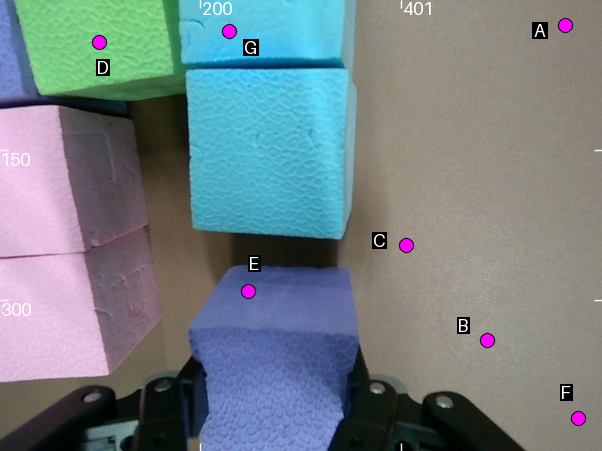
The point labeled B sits 194 millimetres from the camera.
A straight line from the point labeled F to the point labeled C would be 133 millimetres long.
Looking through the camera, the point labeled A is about 156 millimetres away.
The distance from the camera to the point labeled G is 125 millimetres.
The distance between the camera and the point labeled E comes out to 155 millimetres.
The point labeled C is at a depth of 189 millimetres.
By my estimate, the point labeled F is 195 millimetres from the camera.
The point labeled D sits 133 millimetres from the camera.
